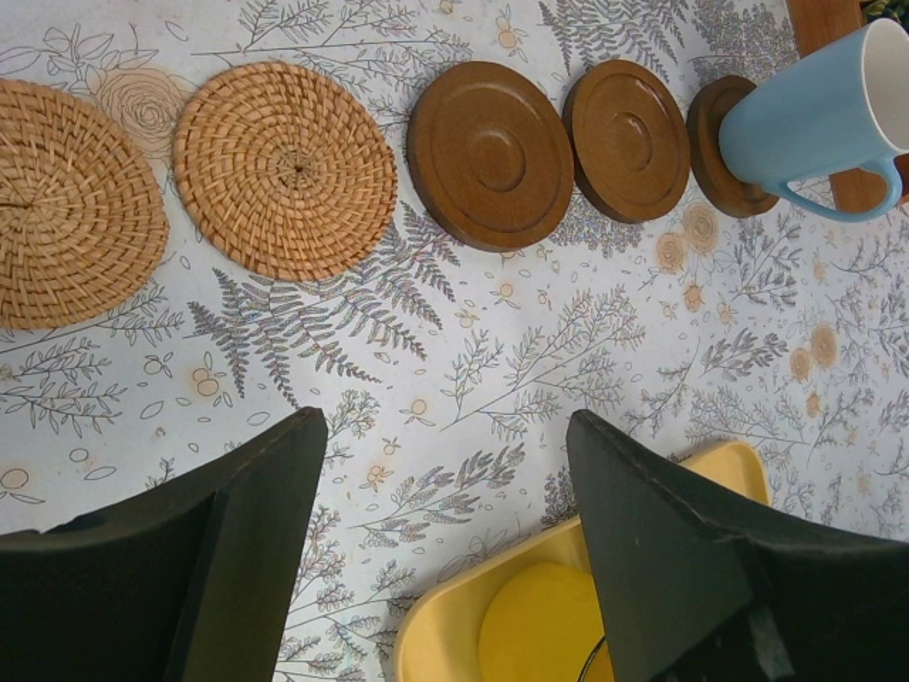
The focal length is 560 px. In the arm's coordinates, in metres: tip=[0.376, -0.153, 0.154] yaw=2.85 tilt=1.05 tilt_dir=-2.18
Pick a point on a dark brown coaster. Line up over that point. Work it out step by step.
Dark brown coaster: at (622, 120)
Where the gripper would land: (310, 409)
Gap right in the picture ≈ 0.201 m
Gap up in the picture ≈ 0.195 m
Picture right, in the arm's axes = (cos(yaw), sin(yaw)) = (cos(2.85), sin(2.85)) = (-0.958, 0.287)
Picture up, in the arm's axes = (-sin(yaw), cos(yaw)) = (-0.287, -0.958)
Move = gap right × picture right + gap up × picture up = 0.201 × (-0.958, 0.287) + 0.195 × (-0.287, -0.958) = (-0.249, -0.129) m
New position = tip + move = (0.376, -0.153) + (-0.249, -0.129) = (0.127, -0.282) m
Distance to move = √((-0.249)² + (-0.129)²) = 0.280 m
Lined up already (within 0.02 m)? 0.280 ≥ 0.02, so no
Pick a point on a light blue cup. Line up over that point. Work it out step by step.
Light blue cup: at (831, 114)
Where the gripper would land: (310, 409)
Gap right in the picture ≈ 0.288 m
Gap up in the picture ≈ 0.181 m
Picture right, in the arm's axes = (cos(yaw), sin(yaw)) = (cos(2.85), sin(2.85)) = (-0.958, 0.287)
Picture up, in the arm's axes = (-sin(yaw), cos(yaw)) = (-0.287, -0.958)
Move = gap right × picture right + gap up × picture up = 0.288 × (-0.958, 0.287) + 0.181 × (-0.287, -0.958) = (-0.328, -0.091) m
New position = tip + move = (0.376, -0.153) + (-0.328, -0.091) = (0.048, -0.244) m
Distance to move = √((-0.328)² + (-0.091)²) = 0.340 m
Lined up already (within 0.02 m)? 0.340 ≥ 0.02, so no
